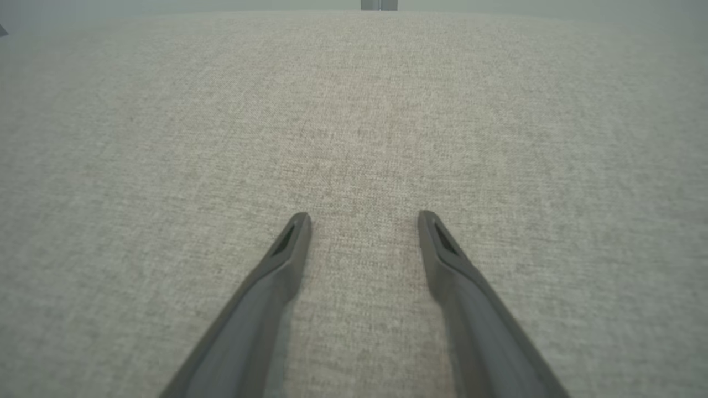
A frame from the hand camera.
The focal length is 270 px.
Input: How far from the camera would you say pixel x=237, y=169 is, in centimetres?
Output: 11.7 centimetres
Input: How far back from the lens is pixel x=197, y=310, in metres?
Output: 0.084 metres
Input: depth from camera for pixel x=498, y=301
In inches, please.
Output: 2.7 inches
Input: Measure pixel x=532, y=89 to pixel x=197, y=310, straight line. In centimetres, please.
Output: 18.0 centimetres
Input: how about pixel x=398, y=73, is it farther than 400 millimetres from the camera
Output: nope
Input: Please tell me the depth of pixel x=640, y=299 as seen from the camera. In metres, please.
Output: 0.079 metres
